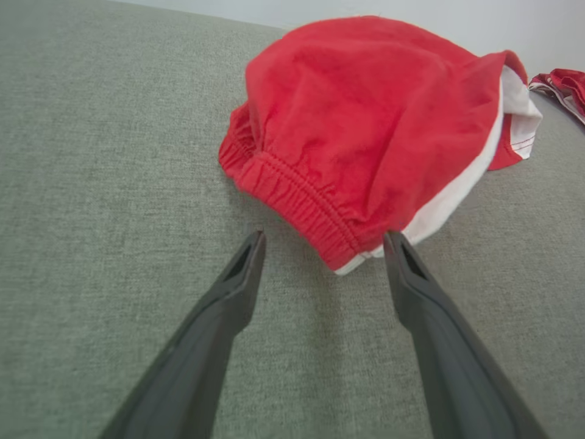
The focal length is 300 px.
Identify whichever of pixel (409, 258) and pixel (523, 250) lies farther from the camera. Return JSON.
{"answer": "pixel (523, 250)"}
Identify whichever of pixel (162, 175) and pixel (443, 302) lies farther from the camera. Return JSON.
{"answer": "pixel (162, 175)"}
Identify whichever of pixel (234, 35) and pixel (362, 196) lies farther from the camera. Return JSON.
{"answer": "pixel (234, 35)"}
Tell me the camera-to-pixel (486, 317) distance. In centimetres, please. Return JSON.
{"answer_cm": 14.9}
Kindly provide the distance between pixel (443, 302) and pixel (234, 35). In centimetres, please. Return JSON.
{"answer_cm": 30.5}
